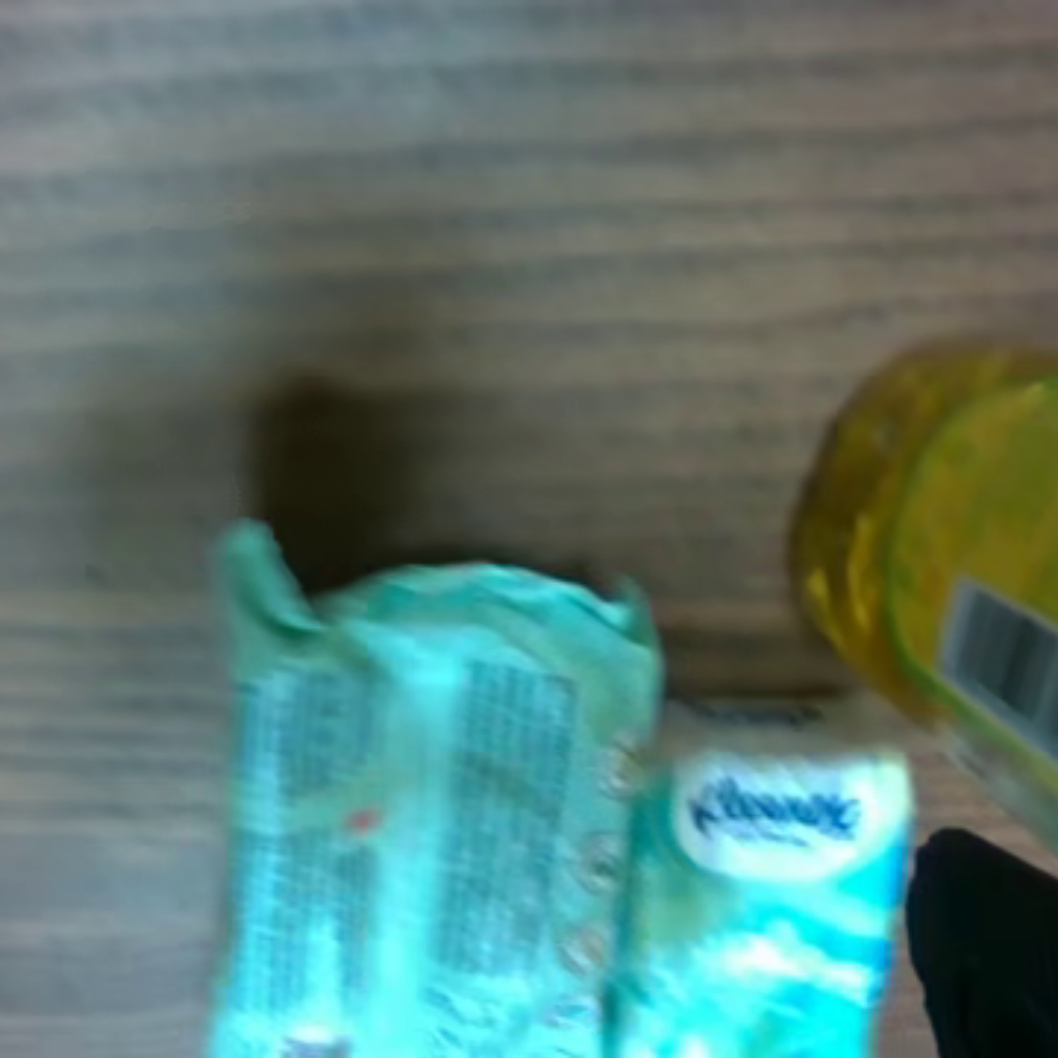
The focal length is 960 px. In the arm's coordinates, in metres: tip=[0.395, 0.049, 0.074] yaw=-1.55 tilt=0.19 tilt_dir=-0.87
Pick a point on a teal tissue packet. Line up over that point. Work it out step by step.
Teal tissue packet: pixel (451, 689)
Where the gripper would land: (405, 667)
Error right in the image ≈ 0.007 m
Error up in the image ≈ -0.004 m
Image right, in the arm's axes = (cos(yaw), sin(yaw)) = (cos(-1.55), sin(-1.55)) = (0.021, -1.000)
Image up, in the arm's axes = (-sin(yaw), cos(yaw)) = (1.000, 0.021)
Move = error right * image right + error up * image up = 0.007 * (0.021, -1.000) + (-0.004) * (1.000, 0.021) = (-0.004, -0.007) m
New position = tip + move = (0.395, 0.049) + (-0.004, -0.007) = (0.391, 0.042) m
Distance to move = sqrt((-0.004)^2 + (-0.007)^2) = 0.008 m
Already lined up (within 0.02 m)? 0.008 < 0.02, so yes
